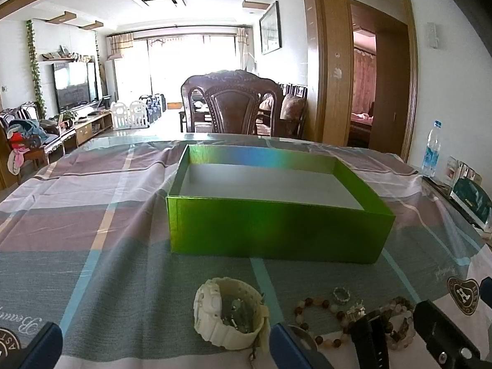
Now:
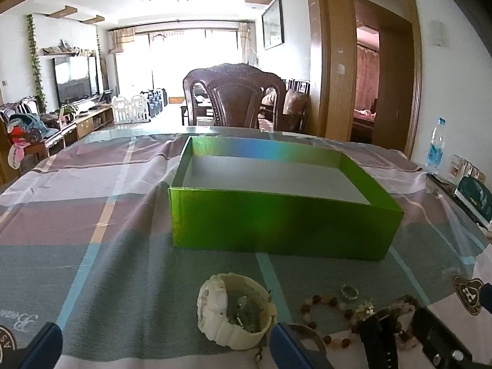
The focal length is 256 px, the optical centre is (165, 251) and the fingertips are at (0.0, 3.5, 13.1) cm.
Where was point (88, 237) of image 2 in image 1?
[89, 244]
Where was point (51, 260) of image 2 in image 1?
[53, 265]
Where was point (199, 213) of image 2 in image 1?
[196, 220]
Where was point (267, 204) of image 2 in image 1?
[263, 211]
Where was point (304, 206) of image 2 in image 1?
[299, 212]
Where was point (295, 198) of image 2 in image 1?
[290, 205]
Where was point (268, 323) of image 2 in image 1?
[261, 324]
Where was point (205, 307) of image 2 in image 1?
[201, 309]
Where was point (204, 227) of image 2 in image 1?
[200, 234]
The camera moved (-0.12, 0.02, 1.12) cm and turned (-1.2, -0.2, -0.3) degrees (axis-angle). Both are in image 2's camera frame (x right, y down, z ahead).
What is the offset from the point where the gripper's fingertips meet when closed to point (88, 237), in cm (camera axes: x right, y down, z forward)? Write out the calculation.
Match in image 1: (89, 244)
Lens distortion: small
With the camera's turn undone = (89, 244) rotated by (1.2, 0.2, 0.3) degrees = (90, 238)
Parallax in x = 90 - 88 = 2 px, too small to triangulate
Depth by eye ≈ 31.7 cm
Right of the camera ≈ -9.8 cm
Down from the camera ≈ -1.8 cm
From the fingertips = (right, down, depth) - fingertips = (-9.8, -1.8, 31.7) - (0.0, 3.5, 13.1) = (-9.8, -5.3, 18.6) cm
Between the fingers? no
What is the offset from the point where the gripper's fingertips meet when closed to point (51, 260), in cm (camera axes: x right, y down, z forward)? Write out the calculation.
Match in image 1: (53, 265)
Lens distortion: small
With the camera's turn undone = (53, 265) rotated by (1.2, 0.2, 0.3) degrees = (54, 259)
Parallax in x = 54 - 51 = 3 px, too small to triangulate
Depth by eye ≈ 28.7 cm
Right of the camera ≈ -13.7 cm
Down from the camera ≈ 1.0 cm
From the fingertips = (right, down, depth) - fingertips = (-13.7, 1.0, 28.7) - (0.0, 3.5, 13.1) = (-13.7, -2.5, 15.6) cm
Between the fingers? no
